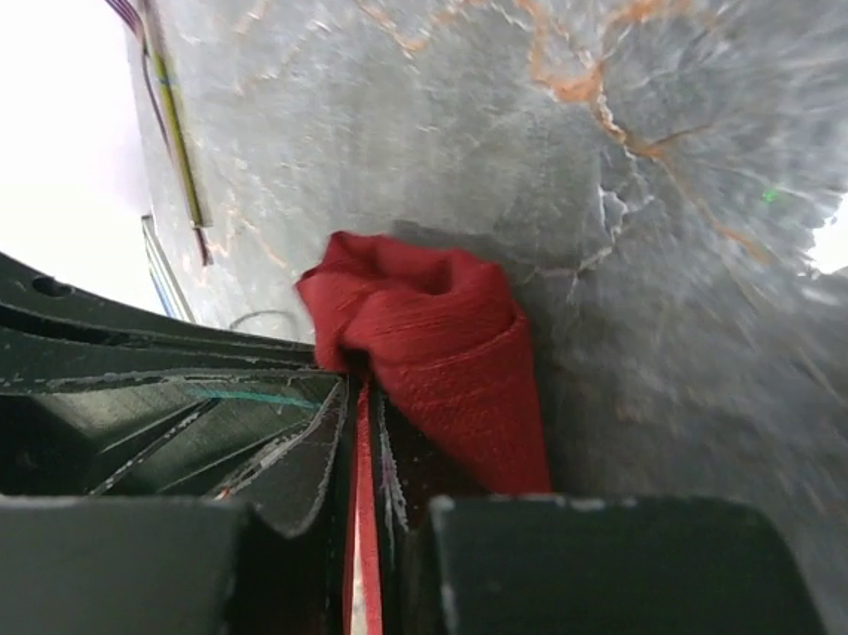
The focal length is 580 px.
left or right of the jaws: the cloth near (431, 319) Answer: My answer: right.
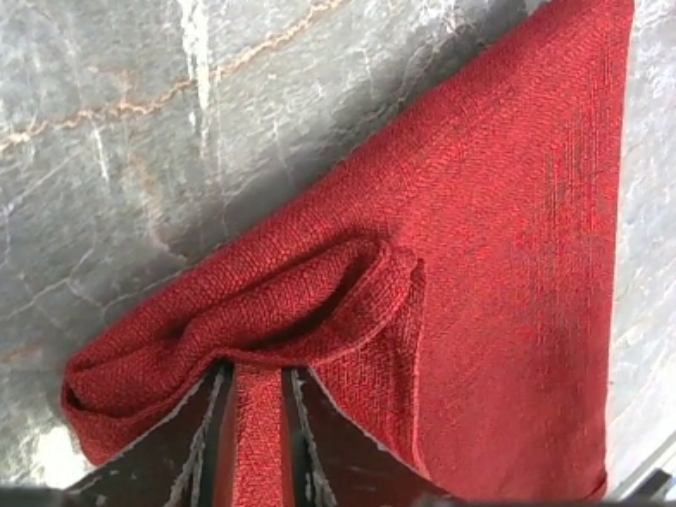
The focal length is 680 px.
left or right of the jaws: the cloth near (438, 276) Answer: My answer: right.
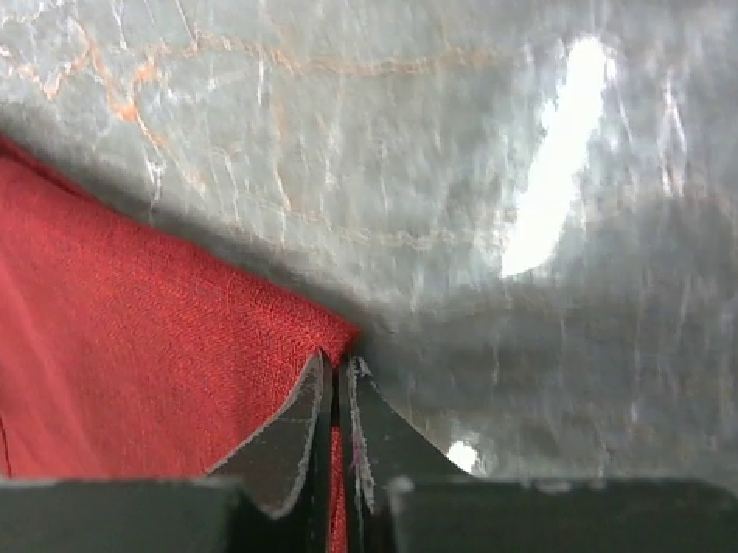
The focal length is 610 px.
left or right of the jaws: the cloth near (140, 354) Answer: My answer: left.
